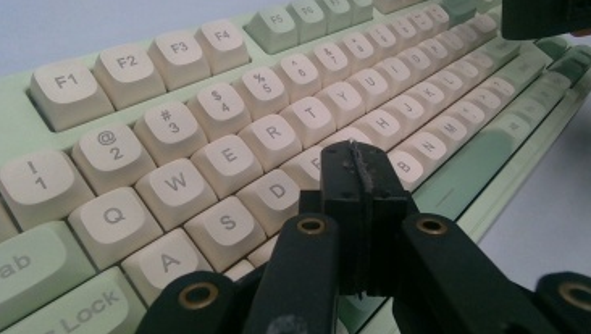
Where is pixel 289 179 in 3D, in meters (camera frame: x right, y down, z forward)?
(-0.002, 0.004, 0.116)

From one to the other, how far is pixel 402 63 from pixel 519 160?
7.2cm

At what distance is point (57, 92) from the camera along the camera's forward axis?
107 mm

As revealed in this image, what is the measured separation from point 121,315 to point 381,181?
0.226 ft

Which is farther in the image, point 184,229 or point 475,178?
point 475,178

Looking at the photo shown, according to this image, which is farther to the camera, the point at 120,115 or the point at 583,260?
the point at 583,260

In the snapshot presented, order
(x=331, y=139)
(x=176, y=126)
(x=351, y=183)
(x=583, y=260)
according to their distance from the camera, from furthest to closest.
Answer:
(x=583, y=260) > (x=331, y=139) > (x=176, y=126) > (x=351, y=183)

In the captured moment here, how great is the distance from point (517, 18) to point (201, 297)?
152mm

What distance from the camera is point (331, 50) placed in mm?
155

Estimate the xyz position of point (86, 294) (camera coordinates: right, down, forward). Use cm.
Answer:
(-4.9, 3.0, 8.5)

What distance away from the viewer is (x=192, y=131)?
11.5 cm

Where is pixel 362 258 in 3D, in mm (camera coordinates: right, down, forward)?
(15, 21, 78)

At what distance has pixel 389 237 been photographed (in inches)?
3.08

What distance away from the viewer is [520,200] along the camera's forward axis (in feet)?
0.587

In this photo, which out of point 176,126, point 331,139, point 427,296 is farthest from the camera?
point 331,139

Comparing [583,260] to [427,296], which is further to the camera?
[583,260]

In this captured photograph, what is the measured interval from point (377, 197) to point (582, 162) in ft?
0.690

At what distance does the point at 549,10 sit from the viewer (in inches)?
5.08

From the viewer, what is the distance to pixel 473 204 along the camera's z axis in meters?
0.138

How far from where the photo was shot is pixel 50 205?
93mm

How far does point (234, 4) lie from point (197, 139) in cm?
14.0

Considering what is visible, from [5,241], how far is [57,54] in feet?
0.374

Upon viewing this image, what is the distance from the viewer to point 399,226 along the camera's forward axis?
0.255 feet
